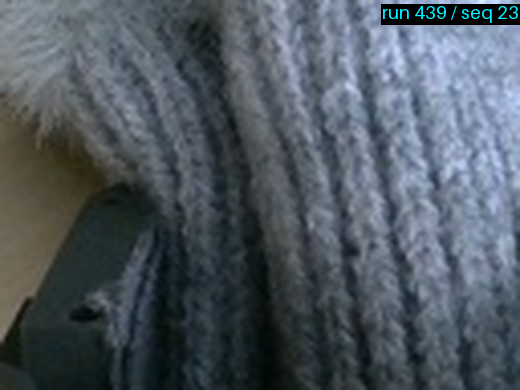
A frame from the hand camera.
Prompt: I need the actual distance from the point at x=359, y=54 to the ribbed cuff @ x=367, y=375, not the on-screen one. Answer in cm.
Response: 3.0

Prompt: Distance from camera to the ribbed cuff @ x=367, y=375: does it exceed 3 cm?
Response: Yep

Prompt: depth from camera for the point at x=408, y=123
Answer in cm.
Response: 8.4

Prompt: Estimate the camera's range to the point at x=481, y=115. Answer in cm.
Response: 8.7

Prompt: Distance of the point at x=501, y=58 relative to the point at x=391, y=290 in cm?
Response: 2.8

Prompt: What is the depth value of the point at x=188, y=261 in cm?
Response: 8.8

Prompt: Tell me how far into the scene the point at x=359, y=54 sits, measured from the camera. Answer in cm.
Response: 8.4

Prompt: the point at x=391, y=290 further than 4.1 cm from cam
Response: Yep

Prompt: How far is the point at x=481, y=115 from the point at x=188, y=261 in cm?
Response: 3.2

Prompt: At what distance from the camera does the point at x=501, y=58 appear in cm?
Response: 9.1

